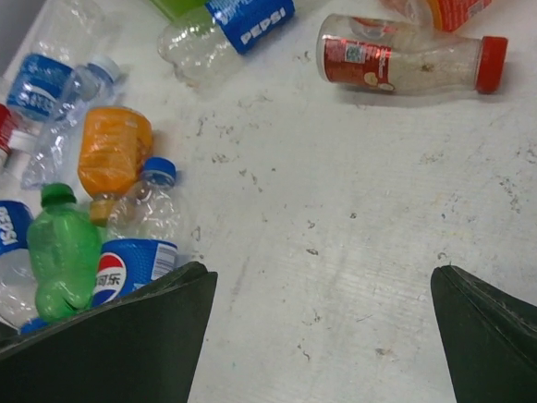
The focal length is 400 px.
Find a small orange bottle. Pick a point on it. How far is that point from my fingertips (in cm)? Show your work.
Where the fingertips would meet: pixel (320, 270), depth ≈ 14.9 cm
Small orange bottle: pixel (117, 129), depth ≈ 39.3 cm
Forward = object depth − fingertip depth = 39.3 − 14.9 = 24.4 cm
Right of the fingertips ≈ -20.5 cm
Down from the fingertips ≈ -10.8 cm
Straight-line distance = √(forward² + right² + down²) = √(24.4² + (-20.5)² + (-10.8)²) = 33.6 cm
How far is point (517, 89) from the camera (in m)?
0.319
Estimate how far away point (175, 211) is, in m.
0.393
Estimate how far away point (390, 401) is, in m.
0.274
